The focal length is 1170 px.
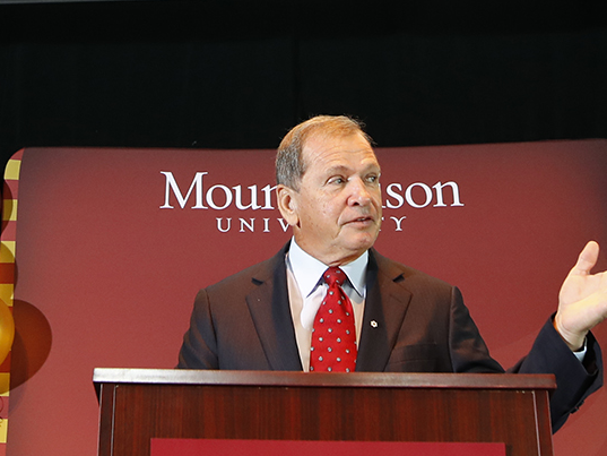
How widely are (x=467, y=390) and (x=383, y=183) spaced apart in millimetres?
1717

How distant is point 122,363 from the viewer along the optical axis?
121 inches

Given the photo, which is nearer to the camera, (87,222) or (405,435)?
(405,435)

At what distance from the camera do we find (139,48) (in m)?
3.56

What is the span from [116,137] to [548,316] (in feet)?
4.45

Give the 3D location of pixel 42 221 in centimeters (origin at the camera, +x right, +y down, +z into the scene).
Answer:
(-72, -2, 323)

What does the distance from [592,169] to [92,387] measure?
147cm

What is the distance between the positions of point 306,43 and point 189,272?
2.73ft

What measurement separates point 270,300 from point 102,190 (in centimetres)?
67

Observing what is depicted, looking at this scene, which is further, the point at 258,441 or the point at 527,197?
the point at 527,197

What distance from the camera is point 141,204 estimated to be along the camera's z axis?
3234 millimetres

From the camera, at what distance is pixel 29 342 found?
10.2 ft

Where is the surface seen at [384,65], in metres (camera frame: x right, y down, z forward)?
(0.24, -0.49, 3.50)

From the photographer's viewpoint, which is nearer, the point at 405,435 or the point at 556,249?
the point at 405,435

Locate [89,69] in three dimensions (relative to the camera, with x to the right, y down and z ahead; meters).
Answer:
(-0.65, -0.48, 3.54)

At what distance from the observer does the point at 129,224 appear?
322 centimetres

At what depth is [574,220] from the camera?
10.4 ft

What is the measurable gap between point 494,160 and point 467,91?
320 mm

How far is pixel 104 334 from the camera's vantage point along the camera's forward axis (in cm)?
313

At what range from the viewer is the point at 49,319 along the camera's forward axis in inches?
124

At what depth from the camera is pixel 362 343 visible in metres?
2.74
